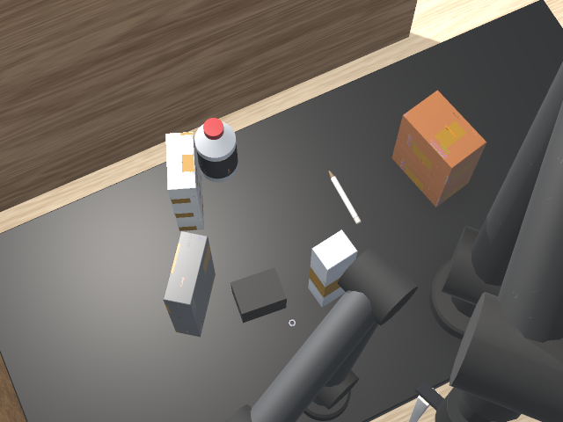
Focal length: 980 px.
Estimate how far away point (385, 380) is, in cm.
144.9
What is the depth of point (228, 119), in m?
2.309
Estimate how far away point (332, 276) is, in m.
1.360
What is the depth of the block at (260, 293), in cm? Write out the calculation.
Physical span ≈ 7.2 cm
Edge pixels: (235, 303), (282, 286)
Apparent span = √((282 − 235)² + (303 − 286)²) = 50 px
Distance = focal length × physical span ÷ apparent span = 980 × 7.2 ÷ 50 = 141.1 cm
